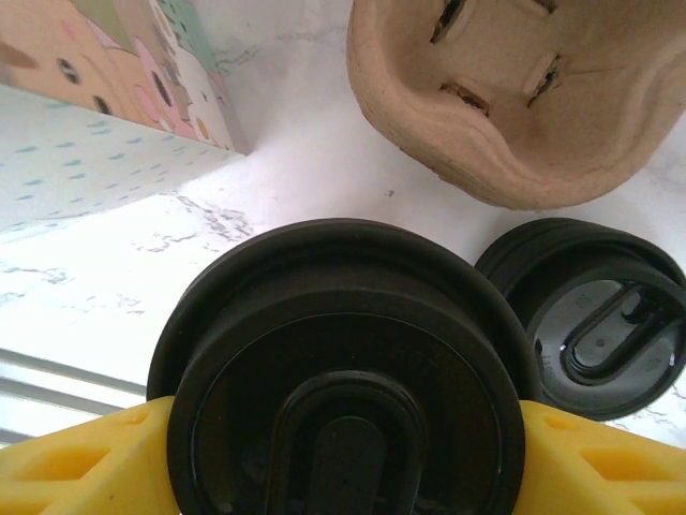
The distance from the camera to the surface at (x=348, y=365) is 7.5 centimeters.
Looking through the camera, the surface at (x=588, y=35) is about 15.1 centimeters away.
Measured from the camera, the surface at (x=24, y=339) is 21.5 centimeters away.
